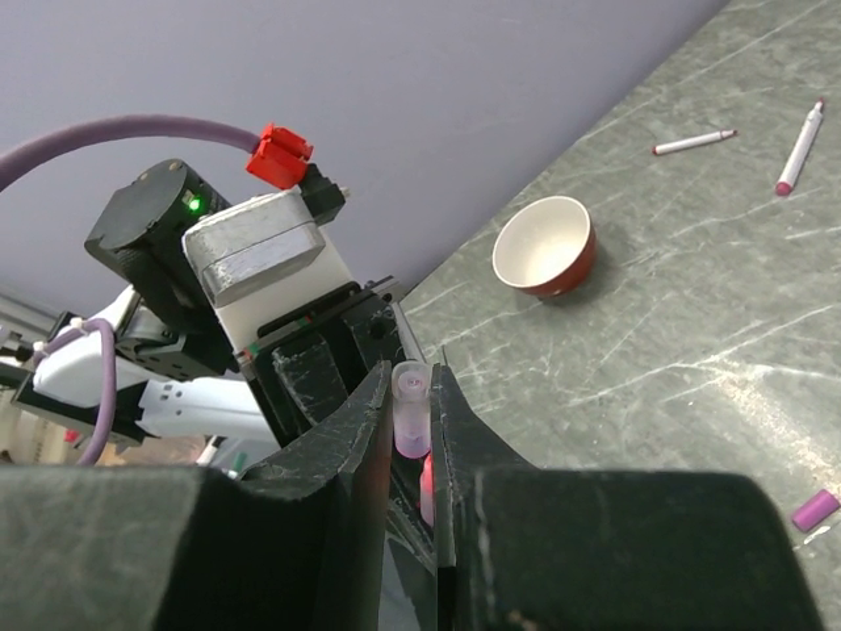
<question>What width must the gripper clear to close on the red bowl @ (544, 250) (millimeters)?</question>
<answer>117 mm.</answer>
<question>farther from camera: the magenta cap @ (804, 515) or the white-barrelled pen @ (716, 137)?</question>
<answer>The white-barrelled pen.</answer>
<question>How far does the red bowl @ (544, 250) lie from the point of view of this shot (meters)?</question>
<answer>0.597 m.</answer>
